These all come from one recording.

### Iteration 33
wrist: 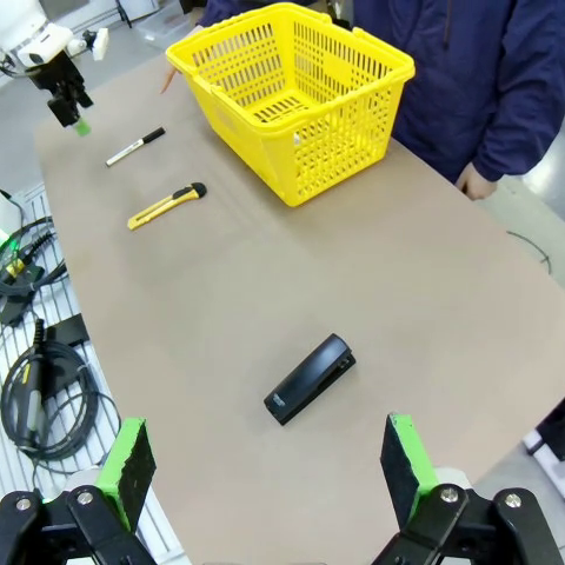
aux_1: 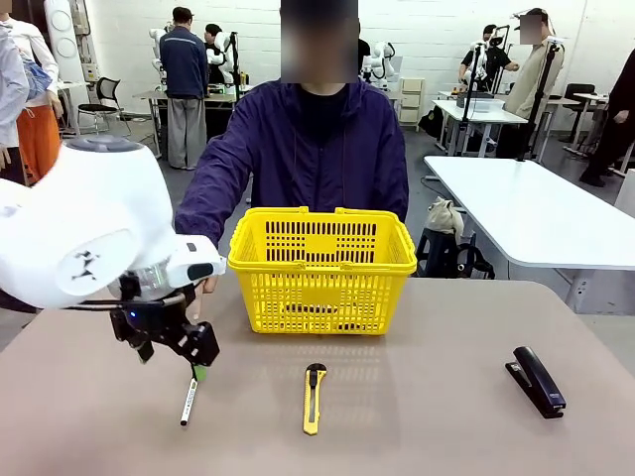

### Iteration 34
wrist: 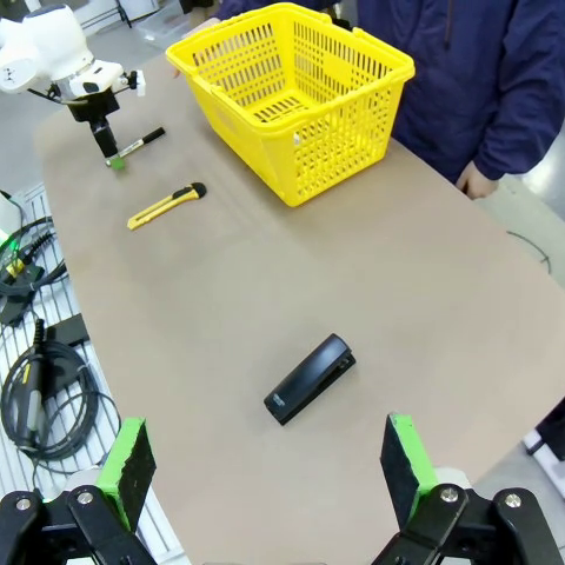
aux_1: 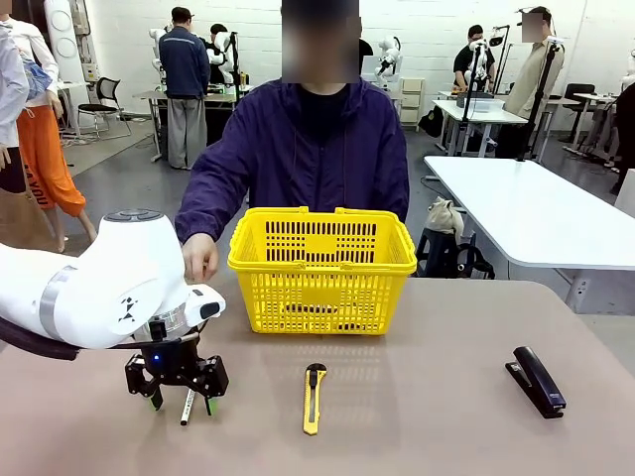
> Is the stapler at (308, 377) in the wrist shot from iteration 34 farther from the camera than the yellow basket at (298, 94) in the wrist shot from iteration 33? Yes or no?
no
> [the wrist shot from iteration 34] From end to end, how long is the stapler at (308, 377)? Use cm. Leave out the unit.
11.2
